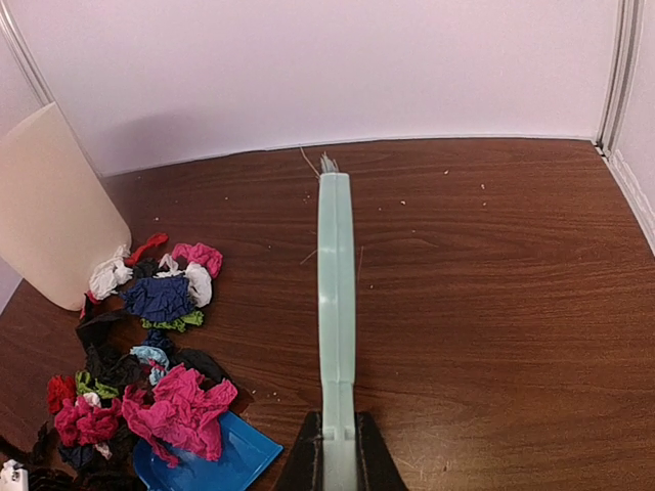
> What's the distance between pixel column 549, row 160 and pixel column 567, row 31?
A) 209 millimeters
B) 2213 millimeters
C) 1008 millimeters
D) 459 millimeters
A) 209 millimeters
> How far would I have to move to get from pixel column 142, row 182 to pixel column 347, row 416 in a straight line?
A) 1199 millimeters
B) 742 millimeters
B) 742 millimeters
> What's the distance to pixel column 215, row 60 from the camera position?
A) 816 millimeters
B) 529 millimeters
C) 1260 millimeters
B) 529 millimeters
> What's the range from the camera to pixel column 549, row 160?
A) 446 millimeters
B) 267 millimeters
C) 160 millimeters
A) 446 millimeters
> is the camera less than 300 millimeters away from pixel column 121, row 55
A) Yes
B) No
B) No
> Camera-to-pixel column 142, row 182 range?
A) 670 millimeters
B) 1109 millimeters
A) 670 millimeters
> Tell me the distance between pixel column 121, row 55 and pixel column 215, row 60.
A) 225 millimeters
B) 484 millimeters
A) 225 millimeters
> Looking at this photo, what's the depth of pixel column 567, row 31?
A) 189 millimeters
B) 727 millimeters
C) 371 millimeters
C) 371 millimeters
